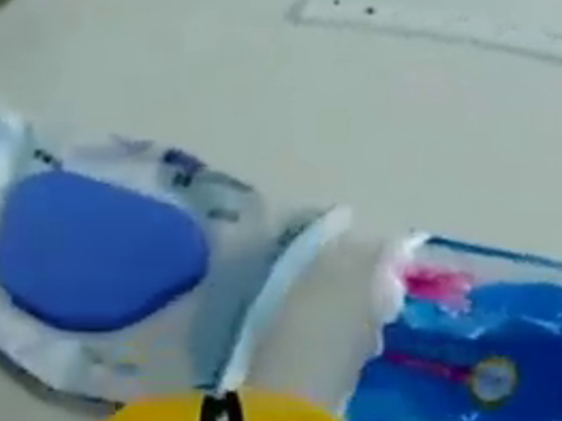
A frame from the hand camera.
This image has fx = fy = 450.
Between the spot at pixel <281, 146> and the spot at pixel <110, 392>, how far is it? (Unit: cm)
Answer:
Estimated: 14.8 centimeters.
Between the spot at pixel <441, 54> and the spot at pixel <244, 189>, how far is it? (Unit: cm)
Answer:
Estimated: 18.0 centimeters.
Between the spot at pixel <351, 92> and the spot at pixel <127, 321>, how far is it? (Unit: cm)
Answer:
Estimated: 18.0 centimeters.
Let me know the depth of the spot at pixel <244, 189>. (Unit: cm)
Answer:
Its depth is about 20.4 centimeters.
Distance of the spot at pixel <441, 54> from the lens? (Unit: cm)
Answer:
28.5 centimeters or so.
